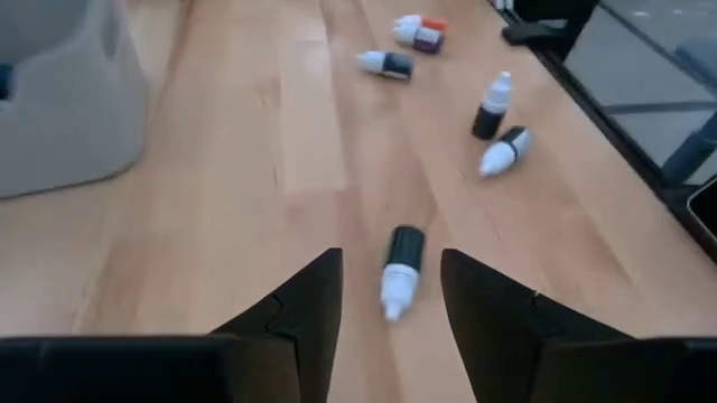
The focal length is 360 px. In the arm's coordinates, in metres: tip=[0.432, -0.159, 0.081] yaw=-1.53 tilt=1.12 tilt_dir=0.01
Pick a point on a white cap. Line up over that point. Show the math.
White cap: pixel (399, 269)
Going straight down, the gripper lands at: (374, 363)
Error right in the picture ~ 0.012 m
Error up in the picture ~ 0.039 m
Picture right, in the arm's axes = (cos(yaw), sin(yaw)) = (cos(-1.53), sin(-1.53)) = (0.041, -0.999)
Picture up, in the arm's axes = (-sin(yaw), cos(yaw)) = (0.999, 0.041)
Move = error right * picture right + error up * picture up = 0.012 * (0.041, -0.999) + 0.039 * (0.999, 0.041) = (0.039, -0.010) m
Goal = tip + move = (0.432, -0.159) + (0.039, -0.010) = (0.471, -0.169) m
Distance to move = sqrt(0.039**2 + (-0.010)**2) = 0.040 m
Lined up already (within 0.02 m)? 0.040 >= 0.02, so no
